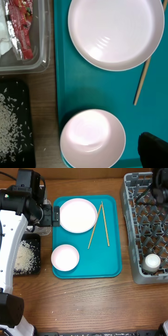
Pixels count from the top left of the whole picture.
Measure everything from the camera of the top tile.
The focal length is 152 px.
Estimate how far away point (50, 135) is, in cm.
31.8
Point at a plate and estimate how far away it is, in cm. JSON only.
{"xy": [115, 30], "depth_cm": 30.2}
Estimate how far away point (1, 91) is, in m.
0.300
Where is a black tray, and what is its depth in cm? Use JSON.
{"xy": [24, 89], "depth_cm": 30.4}
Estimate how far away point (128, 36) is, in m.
0.304
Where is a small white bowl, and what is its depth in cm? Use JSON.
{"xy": [92, 137], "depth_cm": 31.6}
